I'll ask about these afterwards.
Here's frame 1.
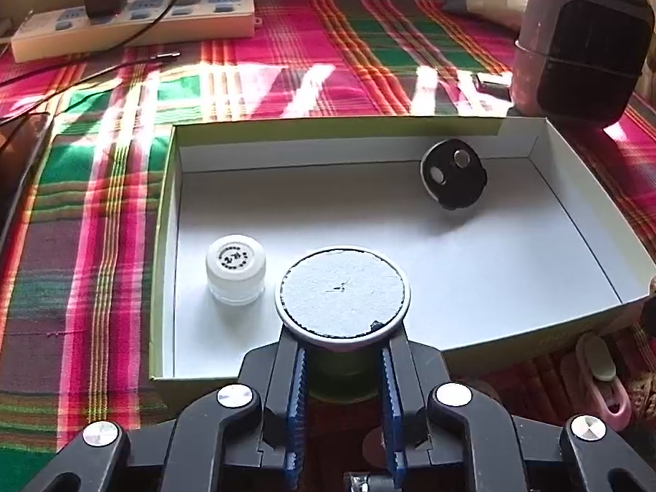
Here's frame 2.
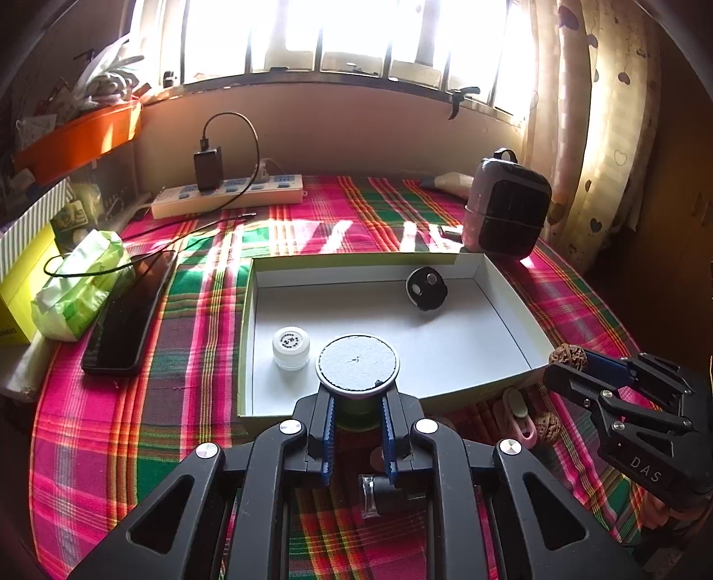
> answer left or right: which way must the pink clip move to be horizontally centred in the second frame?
left
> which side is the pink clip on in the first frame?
right
